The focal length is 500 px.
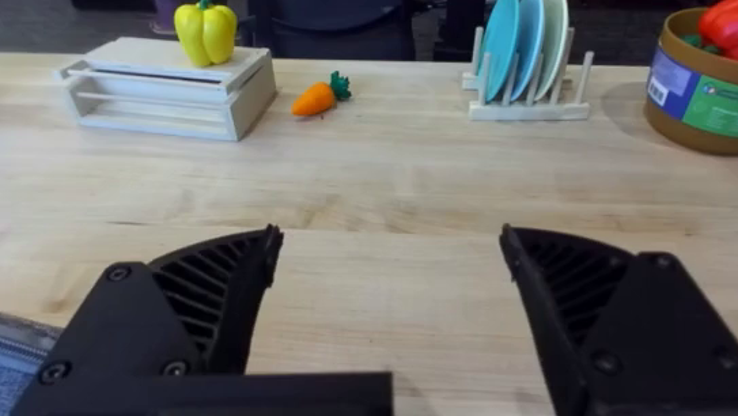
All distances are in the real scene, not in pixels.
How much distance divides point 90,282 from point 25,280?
0.162 ft

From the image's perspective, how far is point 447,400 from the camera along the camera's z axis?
0.986 ft

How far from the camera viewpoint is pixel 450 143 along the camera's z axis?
1.636 feet

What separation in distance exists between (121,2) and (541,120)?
3216mm

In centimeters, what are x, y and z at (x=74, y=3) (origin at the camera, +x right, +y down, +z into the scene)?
(-178.0, -123.9, 301.5)

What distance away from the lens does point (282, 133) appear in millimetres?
517

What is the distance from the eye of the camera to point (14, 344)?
0.23m

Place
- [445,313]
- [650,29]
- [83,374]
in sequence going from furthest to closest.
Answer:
1. [650,29]
2. [445,313]
3. [83,374]

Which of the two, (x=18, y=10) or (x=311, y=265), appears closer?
(x=311, y=265)

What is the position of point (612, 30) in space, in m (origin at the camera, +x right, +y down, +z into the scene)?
(1.304, -0.952, 2.584)

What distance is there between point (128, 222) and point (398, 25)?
117.9 cm

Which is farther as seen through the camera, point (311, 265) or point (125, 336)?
point (311, 265)

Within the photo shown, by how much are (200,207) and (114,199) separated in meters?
0.08

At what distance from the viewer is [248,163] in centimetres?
47.8

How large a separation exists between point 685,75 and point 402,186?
0.913 feet

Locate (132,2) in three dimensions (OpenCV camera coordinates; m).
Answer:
(-1.430, -1.250, 3.011)

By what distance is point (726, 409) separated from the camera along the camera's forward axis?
0.10 meters

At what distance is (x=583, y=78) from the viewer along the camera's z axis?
0.53 metres

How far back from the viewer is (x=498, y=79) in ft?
1.60

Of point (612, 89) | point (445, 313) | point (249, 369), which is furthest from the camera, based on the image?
point (612, 89)

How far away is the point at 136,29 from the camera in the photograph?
2814mm

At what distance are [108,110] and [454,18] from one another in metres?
1.12

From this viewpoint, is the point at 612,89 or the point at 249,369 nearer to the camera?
the point at 249,369
